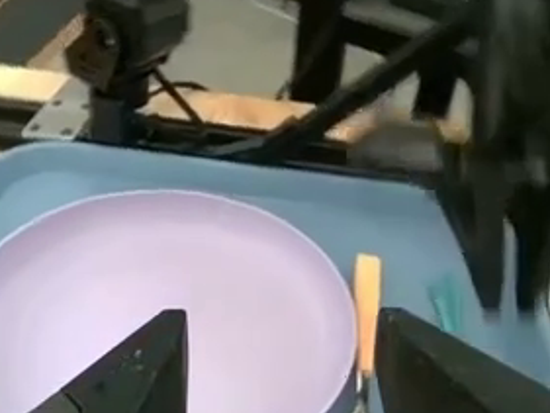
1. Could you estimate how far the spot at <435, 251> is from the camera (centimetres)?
The spot at <435, 251> is at a depth of 51.9 cm.
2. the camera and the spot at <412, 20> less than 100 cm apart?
yes
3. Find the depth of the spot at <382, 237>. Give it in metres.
The depth of the spot at <382, 237> is 0.527 m.
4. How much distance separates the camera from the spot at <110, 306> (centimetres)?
The spot at <110, 306> is at a depth of 42.3 cm.
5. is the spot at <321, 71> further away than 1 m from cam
no
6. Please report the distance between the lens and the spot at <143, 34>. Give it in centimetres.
Looking through the camera, the spot at <143, 34> is about 51.0 cm away.
